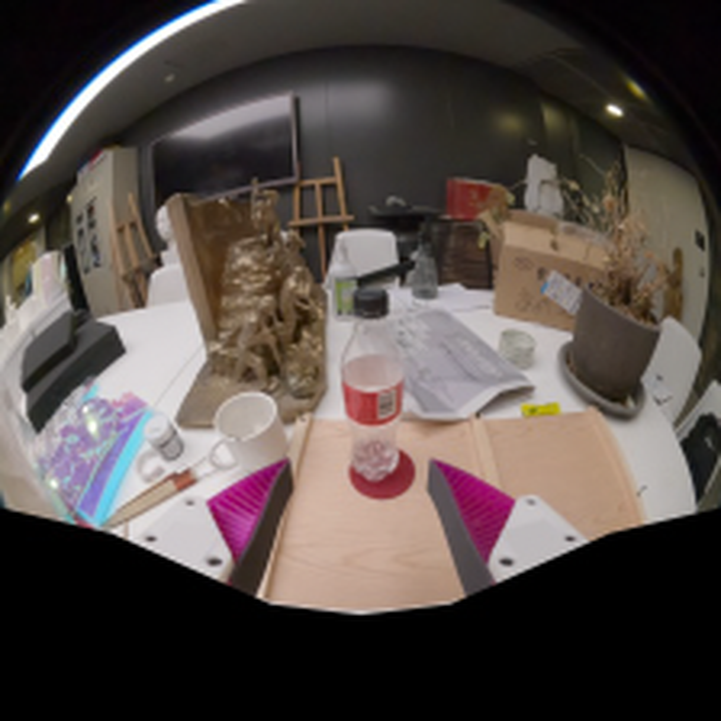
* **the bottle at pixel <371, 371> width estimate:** 5.0 centimeters
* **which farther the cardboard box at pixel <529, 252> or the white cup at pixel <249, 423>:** The cardboard box
